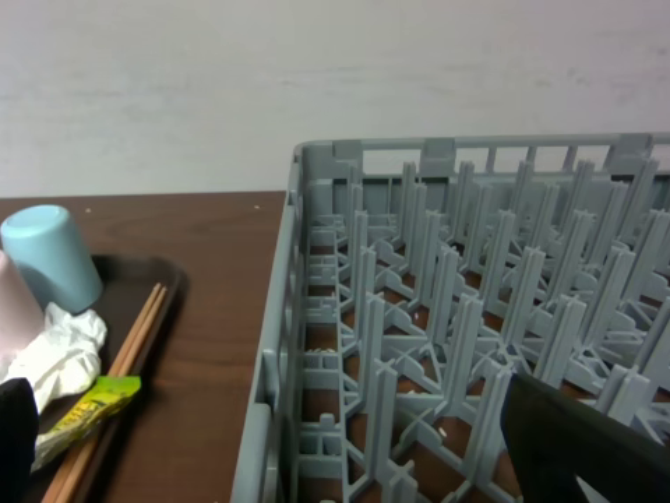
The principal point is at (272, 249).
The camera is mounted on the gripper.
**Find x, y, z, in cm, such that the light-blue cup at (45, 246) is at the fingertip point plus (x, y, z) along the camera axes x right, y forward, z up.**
(-18.6, 27.5, 3.7)

